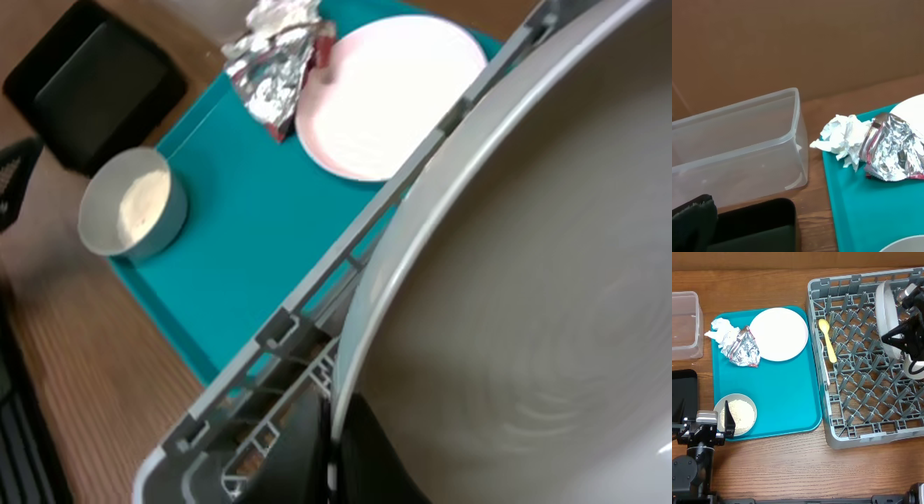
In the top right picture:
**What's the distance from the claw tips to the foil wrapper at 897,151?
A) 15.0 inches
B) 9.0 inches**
B) 9.0 inches

